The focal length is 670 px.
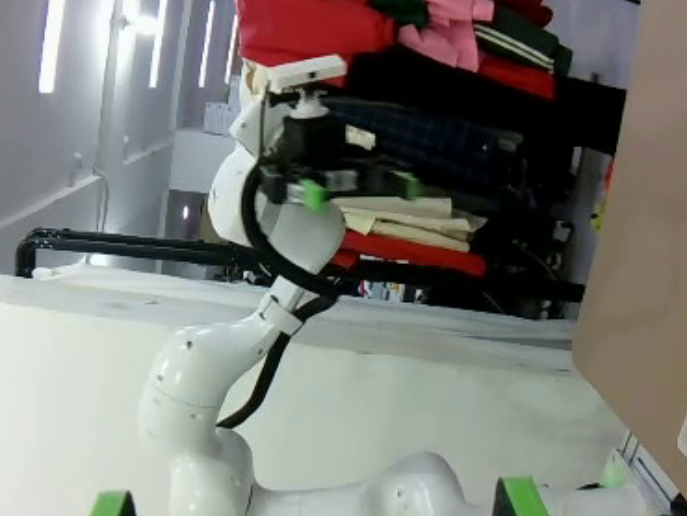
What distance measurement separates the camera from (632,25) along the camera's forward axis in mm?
2505

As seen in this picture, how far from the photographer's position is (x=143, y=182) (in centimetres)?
497.8

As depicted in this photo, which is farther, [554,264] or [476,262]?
[554,264]

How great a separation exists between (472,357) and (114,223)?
302.7 centimetres

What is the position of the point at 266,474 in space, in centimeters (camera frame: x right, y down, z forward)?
(-23.5, 66.5, 199.2)

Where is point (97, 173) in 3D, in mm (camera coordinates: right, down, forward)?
(-1466, -522, 3840)

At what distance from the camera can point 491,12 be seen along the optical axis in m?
1.742

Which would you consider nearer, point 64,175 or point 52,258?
point 52,258

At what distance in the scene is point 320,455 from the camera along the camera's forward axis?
6.555 ft

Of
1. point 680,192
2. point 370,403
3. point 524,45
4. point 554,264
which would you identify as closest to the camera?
point 680,192

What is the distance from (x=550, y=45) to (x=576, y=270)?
4.521 ft

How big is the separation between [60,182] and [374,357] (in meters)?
2.133

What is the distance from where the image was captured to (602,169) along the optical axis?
9.119 ft

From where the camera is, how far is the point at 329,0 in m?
1.725

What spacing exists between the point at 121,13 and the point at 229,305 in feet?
8.207

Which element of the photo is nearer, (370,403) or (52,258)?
(370,403)

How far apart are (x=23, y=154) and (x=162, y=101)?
2.553 m

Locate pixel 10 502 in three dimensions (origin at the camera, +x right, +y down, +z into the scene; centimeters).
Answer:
(-107.9, 78.2, 189.6)

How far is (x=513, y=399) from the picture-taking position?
2024 mm

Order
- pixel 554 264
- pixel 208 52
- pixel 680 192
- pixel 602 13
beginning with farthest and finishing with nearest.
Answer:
pixel 208 52
pixel 554 264
pixel 602 13
pixel 680 192

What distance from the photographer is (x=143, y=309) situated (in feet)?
6.421

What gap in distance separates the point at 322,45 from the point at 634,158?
1084 mm

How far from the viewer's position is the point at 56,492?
6.239ft
